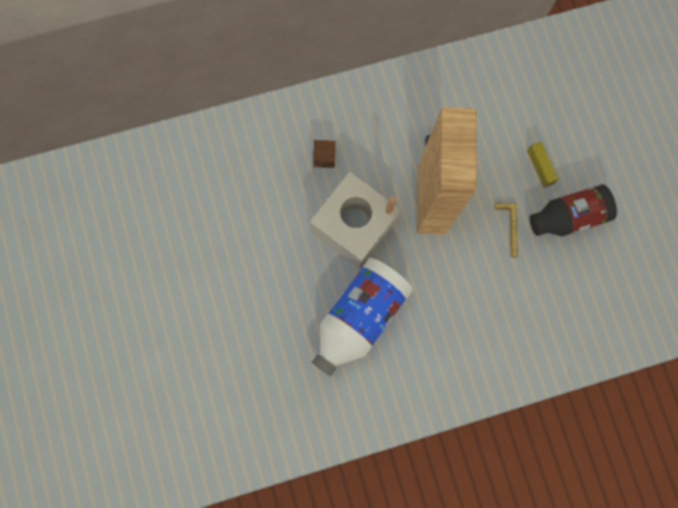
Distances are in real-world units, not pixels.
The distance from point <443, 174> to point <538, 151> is 10.5 inches.
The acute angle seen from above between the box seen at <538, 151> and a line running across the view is 69°.
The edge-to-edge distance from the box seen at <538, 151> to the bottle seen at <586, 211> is 0.9 inches.
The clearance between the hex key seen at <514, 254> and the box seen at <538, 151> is 1.8 inches.
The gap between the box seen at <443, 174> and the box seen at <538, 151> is 4.5 inches.
